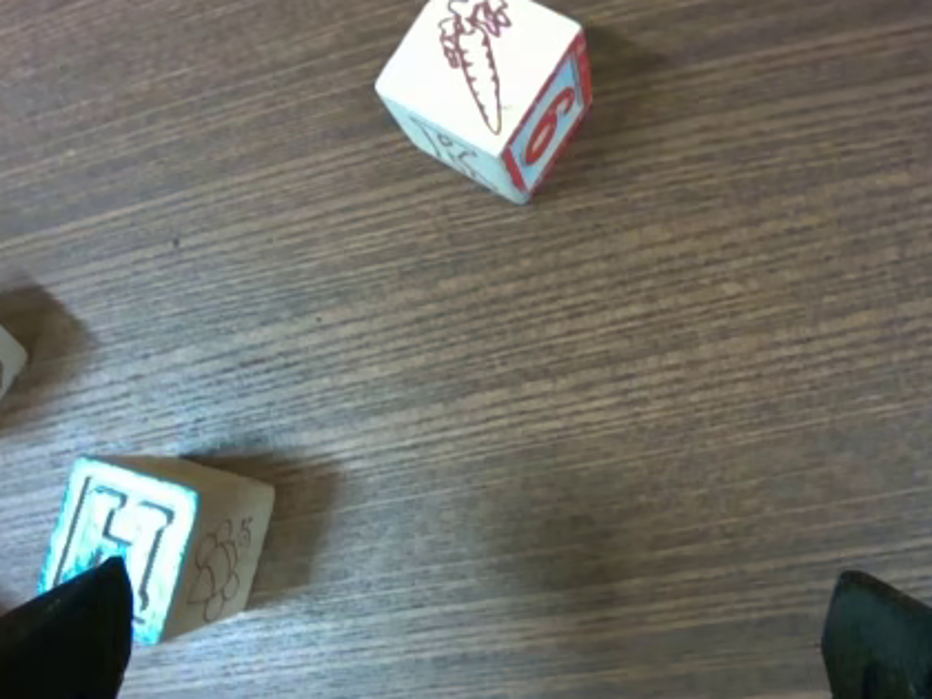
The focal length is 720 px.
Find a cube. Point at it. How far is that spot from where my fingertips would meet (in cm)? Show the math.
Where the fingertips would meet: pixel (477, 605), depth ≈ 9.5 cm
Cube: pixel (171, 513), depth ≈ 13.8 cm
Forward = object depth - fingertip depth = 13.8 - 9.5 = 4.3 cm
Right of the fingertips ≈ -5.9 cm
Down from the fingertips ≈ -0.2 cm
Total distance = √(forward² + right² + down²) = √(4.3² + (-5.9)² + (-0.2)²) = 7.3 cm
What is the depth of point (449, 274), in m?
0.17
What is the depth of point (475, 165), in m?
0.15
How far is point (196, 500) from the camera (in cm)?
13.8
